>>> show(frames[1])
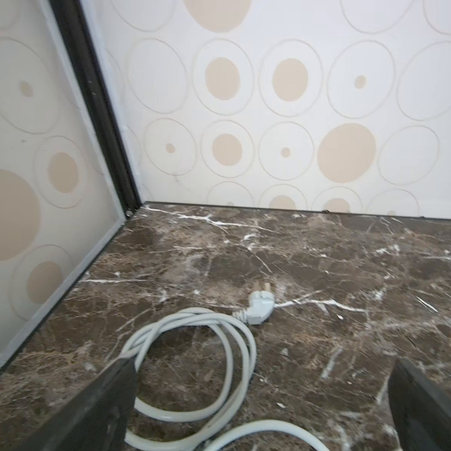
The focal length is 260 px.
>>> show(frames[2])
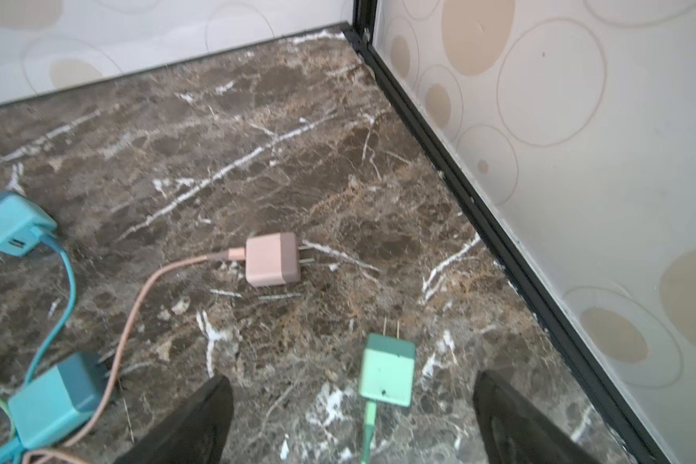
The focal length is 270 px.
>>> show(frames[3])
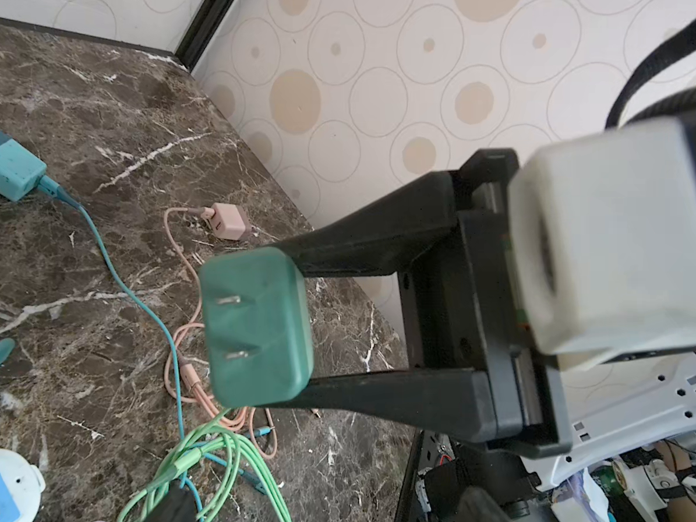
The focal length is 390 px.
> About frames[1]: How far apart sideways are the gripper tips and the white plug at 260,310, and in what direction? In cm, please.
right: 0.2
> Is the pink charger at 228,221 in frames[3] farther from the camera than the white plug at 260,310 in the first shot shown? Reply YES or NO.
YES.
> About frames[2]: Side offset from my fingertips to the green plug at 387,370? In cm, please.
right: 2.9
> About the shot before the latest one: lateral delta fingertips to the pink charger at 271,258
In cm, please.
left: 7.3
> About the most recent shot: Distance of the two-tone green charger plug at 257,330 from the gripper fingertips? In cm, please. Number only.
4.5
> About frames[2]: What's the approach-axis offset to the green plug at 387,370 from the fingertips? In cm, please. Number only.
8.3
